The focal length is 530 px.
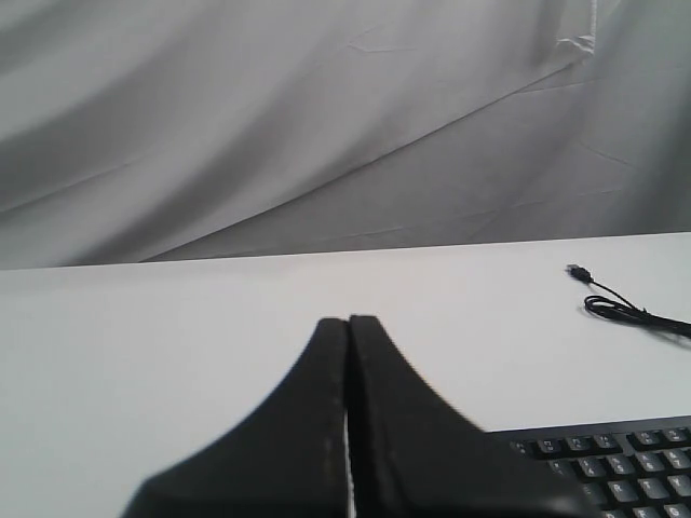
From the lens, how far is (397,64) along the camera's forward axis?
648mm

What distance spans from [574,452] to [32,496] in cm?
28.0

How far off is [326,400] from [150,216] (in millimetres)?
728

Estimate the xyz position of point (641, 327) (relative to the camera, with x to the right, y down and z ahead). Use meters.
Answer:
(0.203, 0.063, 0.365)

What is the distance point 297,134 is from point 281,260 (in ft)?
0.805

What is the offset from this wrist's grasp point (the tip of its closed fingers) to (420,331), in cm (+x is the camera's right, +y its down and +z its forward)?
(5.4, 3.8, 26.5)

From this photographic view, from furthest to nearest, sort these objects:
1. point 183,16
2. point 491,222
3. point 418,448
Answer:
point 491,222 > point 183,16 > point 418,448

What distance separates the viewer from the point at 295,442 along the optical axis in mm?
67

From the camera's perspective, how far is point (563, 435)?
252 millimetres

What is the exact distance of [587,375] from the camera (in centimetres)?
32.2

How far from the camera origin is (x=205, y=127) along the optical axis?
0.697 m

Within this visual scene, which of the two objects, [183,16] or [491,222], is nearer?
[183,16]

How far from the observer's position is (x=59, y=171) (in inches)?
28.60

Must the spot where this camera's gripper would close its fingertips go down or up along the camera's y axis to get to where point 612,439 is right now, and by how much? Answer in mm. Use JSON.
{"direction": "down", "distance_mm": 62}

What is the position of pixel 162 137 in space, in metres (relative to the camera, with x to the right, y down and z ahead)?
(-0.239, -0.129, 0.706)

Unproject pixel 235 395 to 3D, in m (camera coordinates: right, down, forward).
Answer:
(-0.070, 0.104, 0.346)

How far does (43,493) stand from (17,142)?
55.3cm

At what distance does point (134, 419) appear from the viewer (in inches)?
13.28

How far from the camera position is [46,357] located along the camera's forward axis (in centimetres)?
40.3

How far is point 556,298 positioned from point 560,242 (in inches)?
3.82

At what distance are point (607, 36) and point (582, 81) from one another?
0.186ft

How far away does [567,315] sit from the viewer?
1.255ft

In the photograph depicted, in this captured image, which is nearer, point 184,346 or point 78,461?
point 78,461

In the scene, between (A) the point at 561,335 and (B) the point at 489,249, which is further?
(B) the point at 489,249

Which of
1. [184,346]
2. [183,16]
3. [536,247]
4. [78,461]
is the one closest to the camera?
[78,461]

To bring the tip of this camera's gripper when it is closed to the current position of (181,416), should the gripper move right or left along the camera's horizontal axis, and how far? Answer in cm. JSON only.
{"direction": "left", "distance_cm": 10.3}

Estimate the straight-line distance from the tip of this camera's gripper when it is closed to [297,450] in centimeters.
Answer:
5.6
